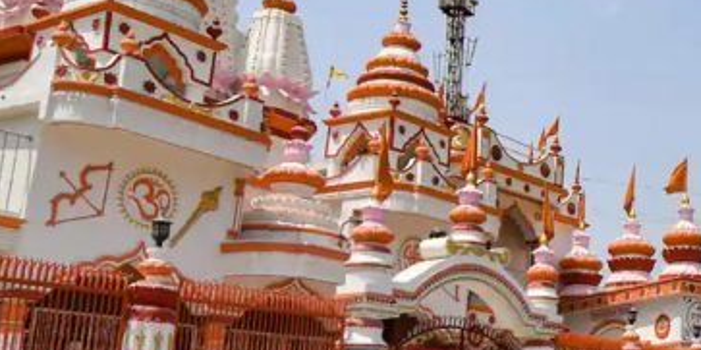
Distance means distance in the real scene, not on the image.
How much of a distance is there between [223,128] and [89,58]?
2237 millimetres

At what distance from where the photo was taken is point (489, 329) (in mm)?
14577

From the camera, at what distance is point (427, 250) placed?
15.9 metres

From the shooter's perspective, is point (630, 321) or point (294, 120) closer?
point (630, 321)

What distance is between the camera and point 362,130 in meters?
25.7

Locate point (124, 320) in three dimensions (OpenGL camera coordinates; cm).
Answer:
(-220, -141, -1091)

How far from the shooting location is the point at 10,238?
581 inches

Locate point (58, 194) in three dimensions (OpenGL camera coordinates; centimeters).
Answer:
(-401, -25, -1527)

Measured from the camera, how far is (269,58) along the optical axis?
1039 inches

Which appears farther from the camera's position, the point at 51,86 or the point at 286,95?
the point at 286,95

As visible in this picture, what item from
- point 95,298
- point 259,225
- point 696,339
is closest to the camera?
point 95,298

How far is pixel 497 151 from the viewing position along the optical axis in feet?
92.5

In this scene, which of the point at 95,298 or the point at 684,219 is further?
the point at 684,219

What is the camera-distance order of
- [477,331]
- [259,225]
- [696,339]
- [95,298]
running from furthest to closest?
[696,339] > [259,225] > [477,331] > [95,298]

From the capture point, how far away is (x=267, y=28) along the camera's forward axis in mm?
26907

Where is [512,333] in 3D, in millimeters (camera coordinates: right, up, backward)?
(2316, -2248, -15234)

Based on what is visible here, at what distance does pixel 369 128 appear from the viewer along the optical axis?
2595cm

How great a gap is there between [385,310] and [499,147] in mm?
15553

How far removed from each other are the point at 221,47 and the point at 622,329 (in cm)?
1264

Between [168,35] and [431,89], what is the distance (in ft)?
35.3

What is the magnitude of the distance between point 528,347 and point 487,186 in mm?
10698

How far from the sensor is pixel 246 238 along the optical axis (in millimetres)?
17863

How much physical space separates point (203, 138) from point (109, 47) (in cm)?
200
